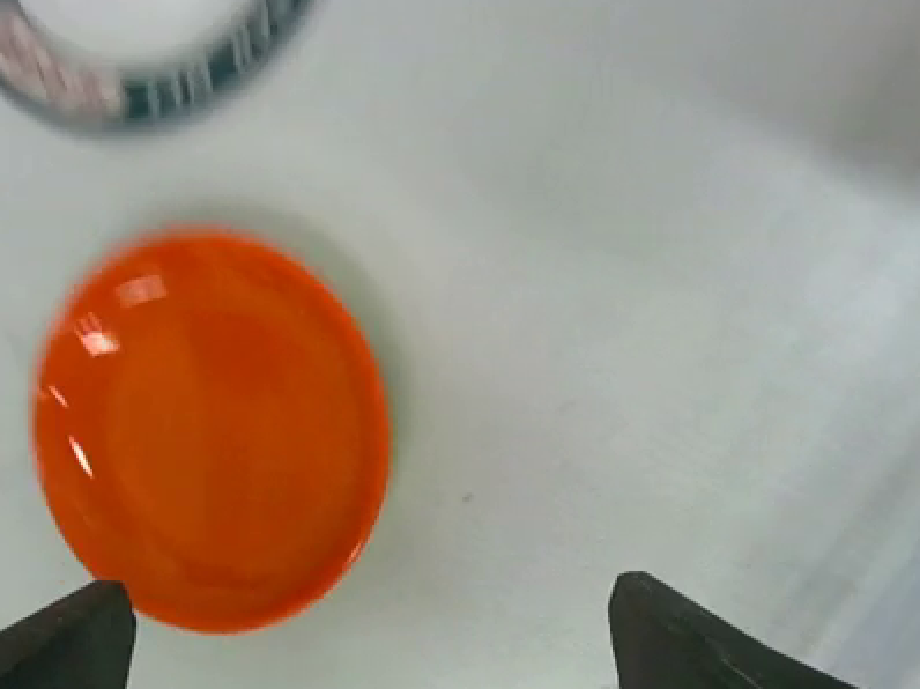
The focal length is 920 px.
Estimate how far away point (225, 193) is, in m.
0.355
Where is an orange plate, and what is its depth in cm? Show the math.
Location: (209, 417)
Opposite edges: (211, 232), (211, 630)
Span in pixels = 630 - 232 = 398 px
Actual span ≈ 15.3 cm
Depth = focal length * actual span / span in pixels = 920 * 15.3 / 398 = 35.4 cm
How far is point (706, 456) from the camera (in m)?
0.317
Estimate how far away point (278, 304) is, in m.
0.342
